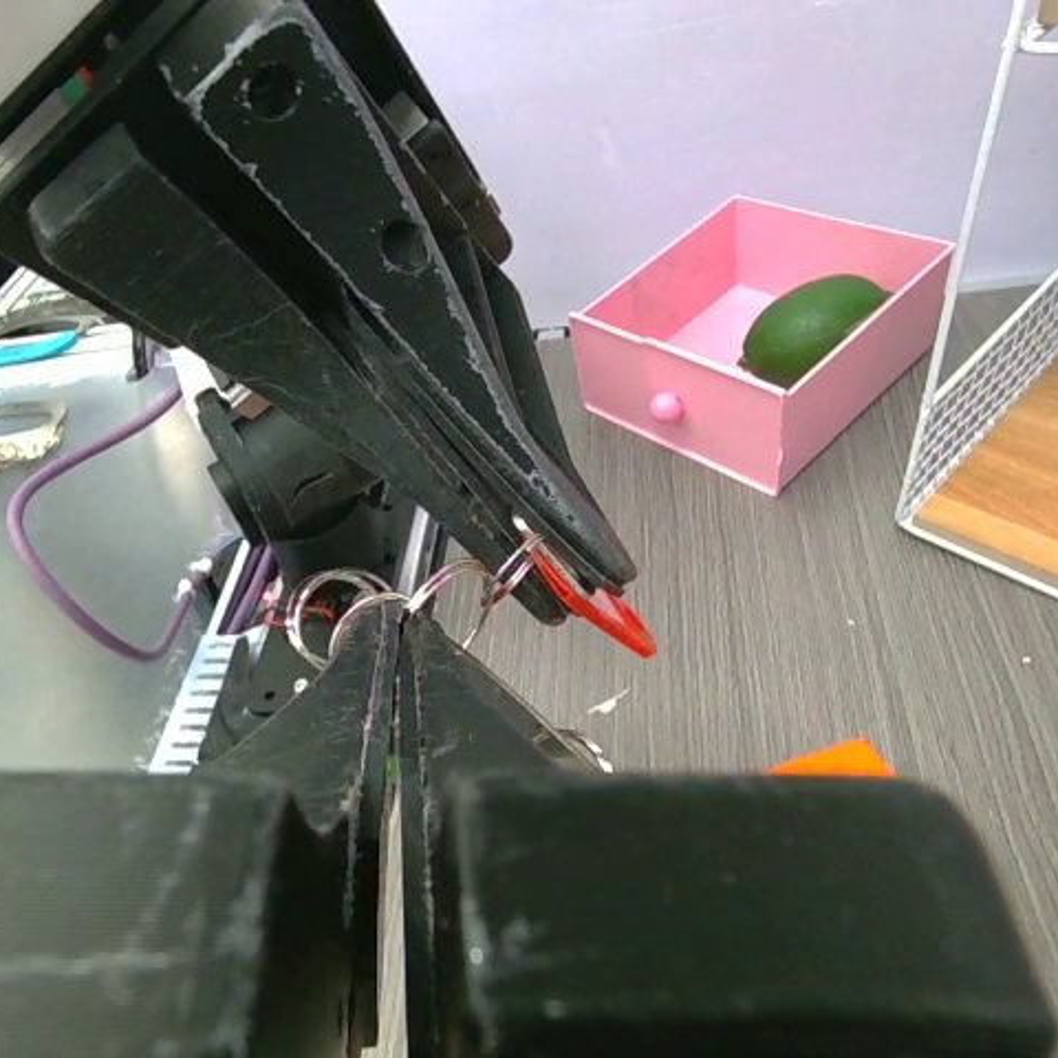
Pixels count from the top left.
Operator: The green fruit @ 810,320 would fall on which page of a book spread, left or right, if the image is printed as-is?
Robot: right
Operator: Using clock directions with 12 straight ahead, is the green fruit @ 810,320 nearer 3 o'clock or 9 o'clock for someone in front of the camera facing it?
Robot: 9 o'clock
